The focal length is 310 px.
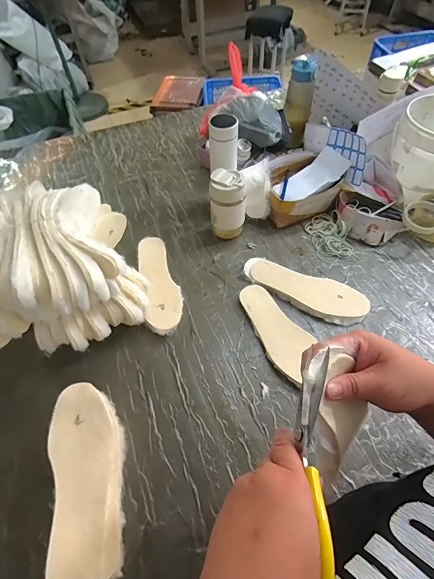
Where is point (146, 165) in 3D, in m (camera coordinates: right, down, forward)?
(-0.215, -0.378, 0.957)

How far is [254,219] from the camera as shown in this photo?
31.74 inches

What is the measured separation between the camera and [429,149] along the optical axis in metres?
0.694

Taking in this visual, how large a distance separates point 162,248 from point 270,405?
42.0 cm

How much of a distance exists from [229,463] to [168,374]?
0.610 feet

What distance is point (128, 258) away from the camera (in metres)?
0.768

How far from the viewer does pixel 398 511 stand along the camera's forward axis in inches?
9.15

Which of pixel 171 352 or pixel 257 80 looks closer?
pixel 171 352

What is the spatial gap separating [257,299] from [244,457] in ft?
0.965

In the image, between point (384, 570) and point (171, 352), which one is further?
point (171, 352)

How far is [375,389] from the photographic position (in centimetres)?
26.7

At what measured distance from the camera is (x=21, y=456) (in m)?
0.518

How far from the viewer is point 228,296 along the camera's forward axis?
69.2cm

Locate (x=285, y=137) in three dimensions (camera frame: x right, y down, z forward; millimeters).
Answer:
(186, -411, 853)

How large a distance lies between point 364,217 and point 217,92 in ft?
4.260

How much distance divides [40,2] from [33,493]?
275.4 centimetres

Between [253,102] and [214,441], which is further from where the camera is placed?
[253,102]

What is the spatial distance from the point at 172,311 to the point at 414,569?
1.708ft

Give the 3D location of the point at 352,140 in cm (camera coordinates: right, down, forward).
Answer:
(32.2, -35.3, 74.8)

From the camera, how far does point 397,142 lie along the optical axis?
762mm

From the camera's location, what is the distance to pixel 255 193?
769 millimetres

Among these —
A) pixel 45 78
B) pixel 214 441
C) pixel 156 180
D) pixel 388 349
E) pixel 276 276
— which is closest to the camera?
pixel 388 349

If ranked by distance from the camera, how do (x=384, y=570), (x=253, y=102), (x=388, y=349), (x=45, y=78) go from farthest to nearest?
1. (x=45, y=78)
2. (x=253, y=102)
3. (x=388, y=349)
4. (x=384, y=570)
